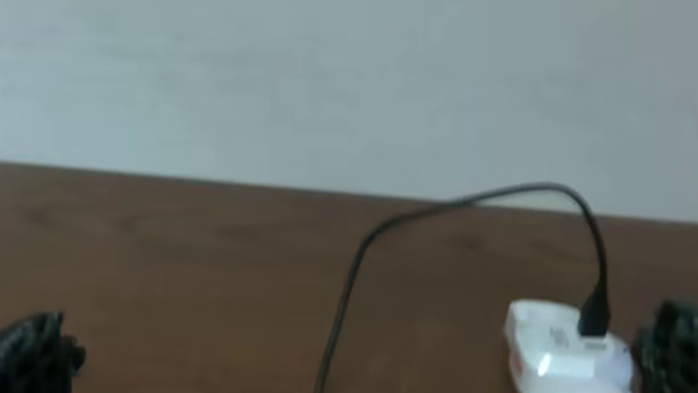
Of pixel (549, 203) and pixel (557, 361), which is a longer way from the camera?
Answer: pixel (549, 203)
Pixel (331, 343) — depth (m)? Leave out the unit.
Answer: 0.433
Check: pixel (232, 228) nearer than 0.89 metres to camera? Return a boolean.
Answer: true
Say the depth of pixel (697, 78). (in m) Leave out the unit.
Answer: 0.583
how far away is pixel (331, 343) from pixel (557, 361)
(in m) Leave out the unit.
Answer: 0.158
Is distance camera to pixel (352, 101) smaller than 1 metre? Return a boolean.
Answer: true
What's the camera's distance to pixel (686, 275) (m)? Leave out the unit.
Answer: 0.539
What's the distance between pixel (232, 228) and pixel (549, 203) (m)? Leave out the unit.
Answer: 0.348
